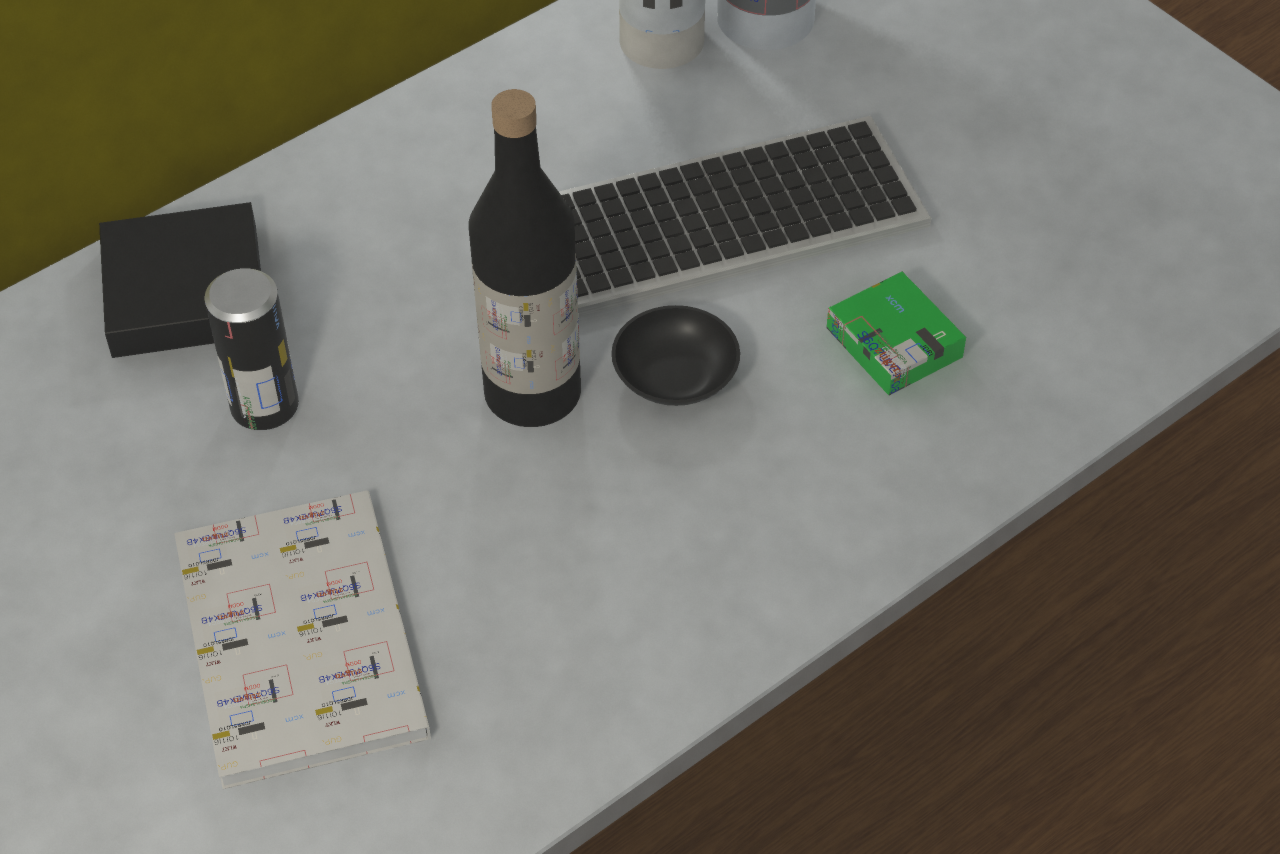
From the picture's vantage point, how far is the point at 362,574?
1.607m

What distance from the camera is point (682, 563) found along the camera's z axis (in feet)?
5.354

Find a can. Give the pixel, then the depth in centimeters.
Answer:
(252, 348), 163.3 centimeters

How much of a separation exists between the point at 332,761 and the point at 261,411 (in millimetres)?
301

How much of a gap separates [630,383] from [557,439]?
72mm

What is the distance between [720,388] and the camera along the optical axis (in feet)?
5.590

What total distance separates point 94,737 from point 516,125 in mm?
514

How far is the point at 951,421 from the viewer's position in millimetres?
1715

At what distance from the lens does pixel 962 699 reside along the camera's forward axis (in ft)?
8.123

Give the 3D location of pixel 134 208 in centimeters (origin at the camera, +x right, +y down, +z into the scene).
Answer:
(-50.6, -21.9, 222.6)

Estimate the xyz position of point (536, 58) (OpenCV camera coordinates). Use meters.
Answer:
(-0.092, -0.328, 1.978)

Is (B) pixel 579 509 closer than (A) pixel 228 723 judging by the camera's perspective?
No

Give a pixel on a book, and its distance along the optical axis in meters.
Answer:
(299, 639), 1.572 meters

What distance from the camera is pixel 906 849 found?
2.360 meters

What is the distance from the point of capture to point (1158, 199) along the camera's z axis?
73.38 inches

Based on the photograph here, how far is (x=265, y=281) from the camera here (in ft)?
5.343

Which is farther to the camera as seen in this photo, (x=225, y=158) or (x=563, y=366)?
(x=225, y=158)

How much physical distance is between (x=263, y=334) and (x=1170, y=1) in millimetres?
1975

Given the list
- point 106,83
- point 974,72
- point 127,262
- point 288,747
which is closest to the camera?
point 288,747
